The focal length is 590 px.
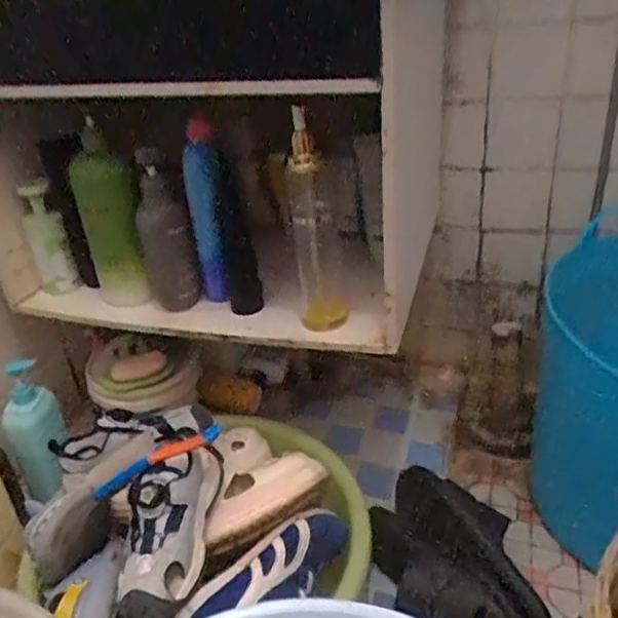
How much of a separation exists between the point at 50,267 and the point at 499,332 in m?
0.710

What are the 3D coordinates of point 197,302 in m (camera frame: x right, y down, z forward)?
(-0.157, -0.009, 0.830)

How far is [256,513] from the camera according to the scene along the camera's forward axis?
2.198ft

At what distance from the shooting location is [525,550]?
33.34 inches

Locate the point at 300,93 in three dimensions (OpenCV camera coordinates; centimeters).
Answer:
(-0.9, -21.6, 59.2)

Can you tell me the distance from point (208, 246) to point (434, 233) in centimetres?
46.5

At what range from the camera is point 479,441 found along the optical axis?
1041 millimetres

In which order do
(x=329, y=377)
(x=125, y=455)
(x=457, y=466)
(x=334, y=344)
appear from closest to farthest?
(x=125, y=455), (x=334, y=344), (x=457, y=466), (x=329, y=377)

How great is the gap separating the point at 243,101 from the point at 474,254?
1.888 ft

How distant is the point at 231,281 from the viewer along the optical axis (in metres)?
0.807

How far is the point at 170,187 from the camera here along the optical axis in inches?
29.47

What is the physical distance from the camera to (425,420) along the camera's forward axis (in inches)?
43.34

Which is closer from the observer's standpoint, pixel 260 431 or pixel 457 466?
pixel 260 431

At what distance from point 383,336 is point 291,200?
0.640ft

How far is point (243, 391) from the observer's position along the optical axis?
45.68 inches

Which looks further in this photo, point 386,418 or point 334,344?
point 386,418

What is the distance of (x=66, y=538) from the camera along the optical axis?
0.637m

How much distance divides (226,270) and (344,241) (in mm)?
168

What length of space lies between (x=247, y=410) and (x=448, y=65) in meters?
0.723

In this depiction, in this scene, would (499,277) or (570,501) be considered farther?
(499,277)

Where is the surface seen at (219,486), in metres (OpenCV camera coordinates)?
(-0.105, 0.208, 0.692)

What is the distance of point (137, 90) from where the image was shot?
676 millimetres

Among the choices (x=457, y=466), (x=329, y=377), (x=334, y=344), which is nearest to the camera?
(x=334, y=344)
